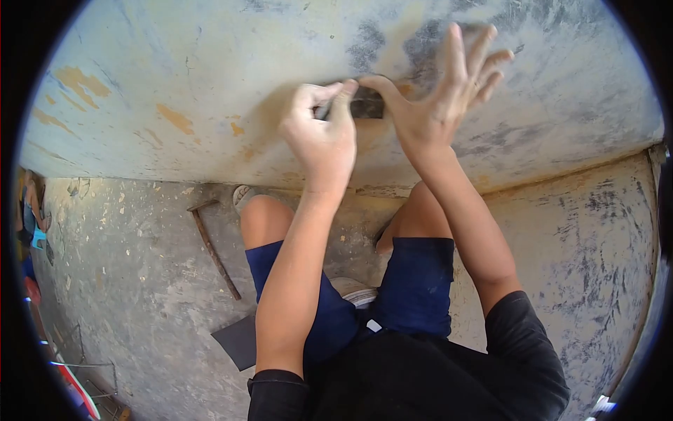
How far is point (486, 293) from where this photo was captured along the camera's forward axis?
28.1cm

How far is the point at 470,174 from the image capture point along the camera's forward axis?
20.24 inches

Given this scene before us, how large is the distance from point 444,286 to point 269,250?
1.166 ft

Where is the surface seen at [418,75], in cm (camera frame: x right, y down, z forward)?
(8.7, -16.0, 20.7)

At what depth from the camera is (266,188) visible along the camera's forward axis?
2.709 ft

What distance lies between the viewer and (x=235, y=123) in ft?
1.073

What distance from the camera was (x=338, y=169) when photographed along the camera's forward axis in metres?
0.232

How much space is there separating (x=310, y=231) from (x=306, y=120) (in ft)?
0.413

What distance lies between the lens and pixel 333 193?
0.244 metres

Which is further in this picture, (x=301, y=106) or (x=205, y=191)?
(x=205, y=191)

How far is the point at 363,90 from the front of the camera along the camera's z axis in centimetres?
24.6

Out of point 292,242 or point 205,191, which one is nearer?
point 292,242

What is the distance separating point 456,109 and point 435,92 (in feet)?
0.107

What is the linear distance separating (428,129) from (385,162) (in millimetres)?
324

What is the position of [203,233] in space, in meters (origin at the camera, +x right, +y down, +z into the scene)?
(-0.540, 0.086, 0.695)

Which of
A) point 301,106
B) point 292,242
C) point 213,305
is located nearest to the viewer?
point 301,106

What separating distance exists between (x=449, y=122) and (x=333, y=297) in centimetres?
37.4

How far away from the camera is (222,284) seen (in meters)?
0.742

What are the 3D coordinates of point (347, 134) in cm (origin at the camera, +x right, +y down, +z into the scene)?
(0.2, -8.2, 22.4)

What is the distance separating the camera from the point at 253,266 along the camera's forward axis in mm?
323

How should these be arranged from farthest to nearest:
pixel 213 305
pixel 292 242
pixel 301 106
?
pixel 213 305, pixel 292 242, pixel 301 106

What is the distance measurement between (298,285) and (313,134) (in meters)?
0.180
